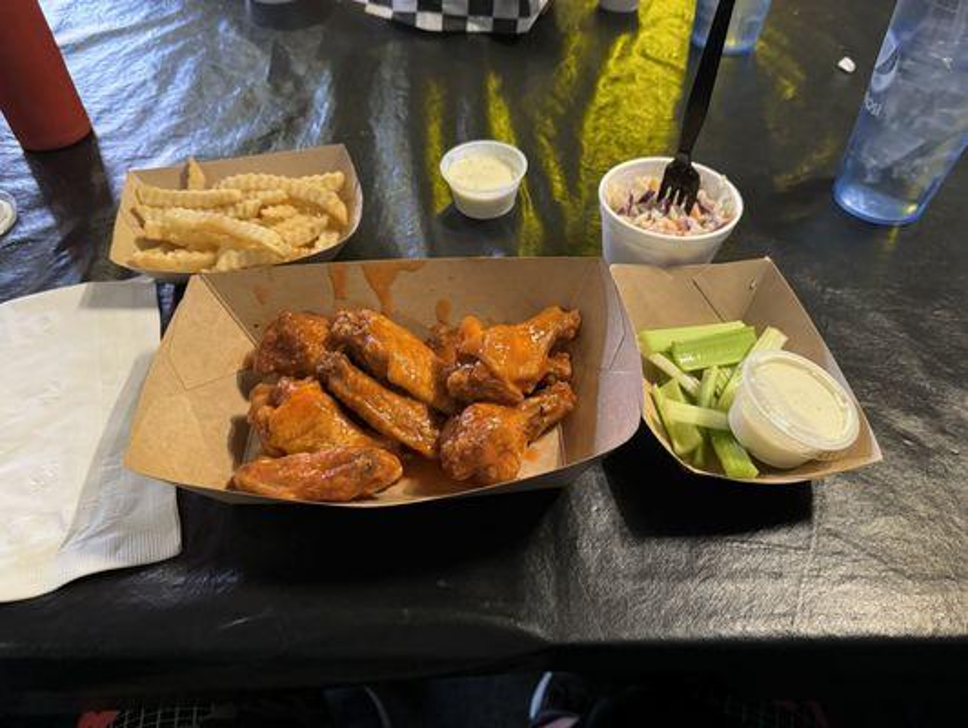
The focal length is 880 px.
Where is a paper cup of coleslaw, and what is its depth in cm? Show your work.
Location: (663, 222)
Edge pixels: (601, 212), (737, 221)
Size in the image = √((737 − 601)² + (221 − 212)²) = 136 px
True size ≈ 8.5 cm
Distance = focal length × true size ÷ size in the image = 880 × 8.5 ÷ 136 = 55.0 cm
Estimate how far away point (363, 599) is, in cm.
41.5
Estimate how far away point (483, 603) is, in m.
0.417
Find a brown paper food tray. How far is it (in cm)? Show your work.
Location: (417, 299)
Edge pixels: (148, 379), (632, 343)
Size in the image = √((632 − 148)² + (379 − 343)²) = 485 px
True size ≈ 26.6 cm
Distance = focal length × true size ÷ size in the image = 880 × 26.6 ÷ 485 = 48.3 cm
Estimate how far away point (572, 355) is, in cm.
50.3
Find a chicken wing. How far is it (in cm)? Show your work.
Location: (321, 474)
Edge pixels: (233, 481), (403, 468)
Size in the image = √((403 − 233)² + (481 − 468)²) = 170 px
True size ≈ 8.1 cm
Distance = focal length × true size ÷ size in the image = 880 × 8.1 ÷ 170 = 41.9 cm
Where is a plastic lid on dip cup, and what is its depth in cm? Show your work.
Location: (792, 410)
Edge pixels: (739, 384), (856, 439)
Size in the image = √((856 − 739)² + (439 − 384)²) = 129 px
True size ≈ 6.4 cm
Distance = focal length × true size ÷ size in the image = 880 × 6.4 ÷ 129 = 43.7 cm
